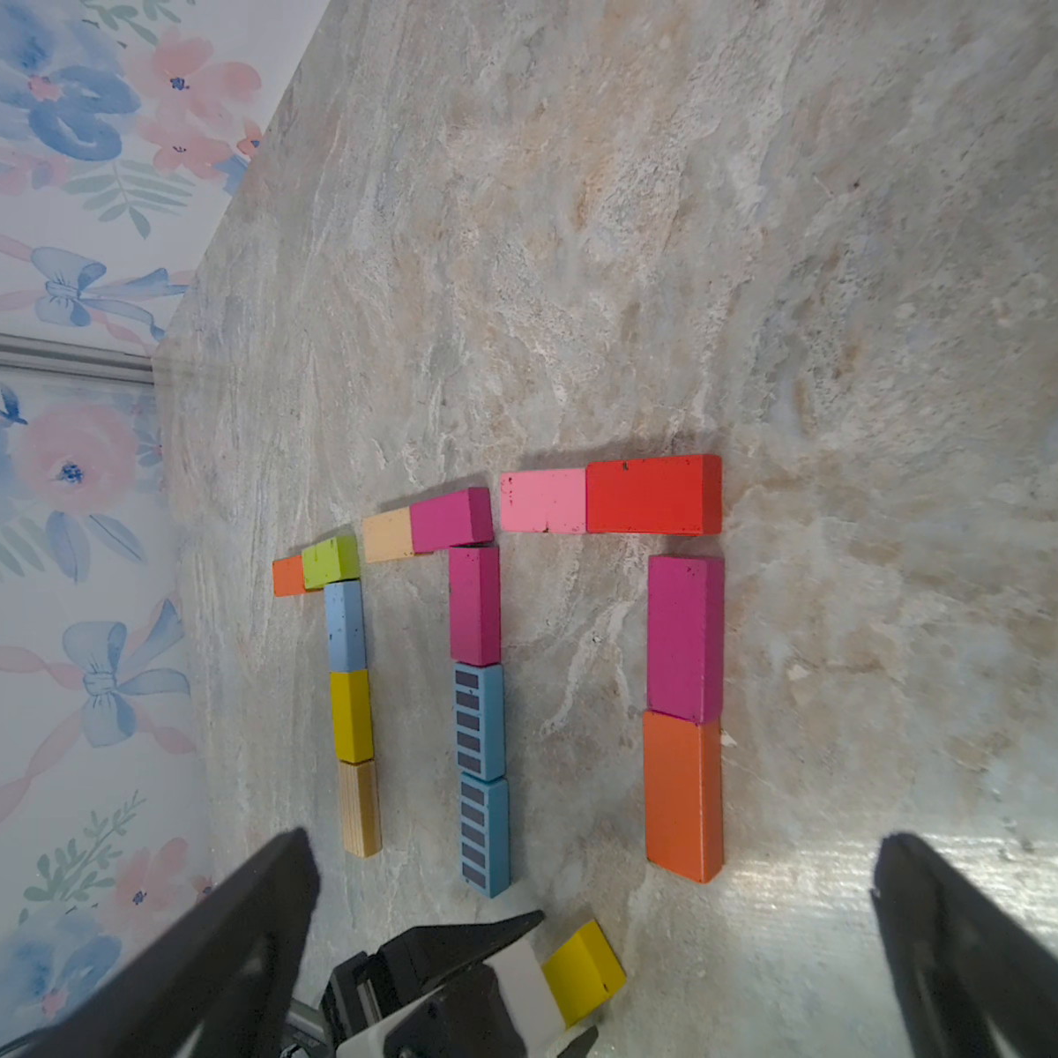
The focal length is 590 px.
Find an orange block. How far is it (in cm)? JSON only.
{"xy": [681, 747], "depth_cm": 24.4}
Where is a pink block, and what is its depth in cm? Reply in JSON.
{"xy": [686, 582], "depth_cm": 24.1}
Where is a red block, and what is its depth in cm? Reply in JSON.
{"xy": [639, 494], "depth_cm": 25.3}
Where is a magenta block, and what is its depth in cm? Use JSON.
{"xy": [475, 563], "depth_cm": 32.9}
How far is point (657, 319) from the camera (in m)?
0.265
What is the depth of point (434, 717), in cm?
38.4
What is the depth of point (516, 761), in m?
0.333
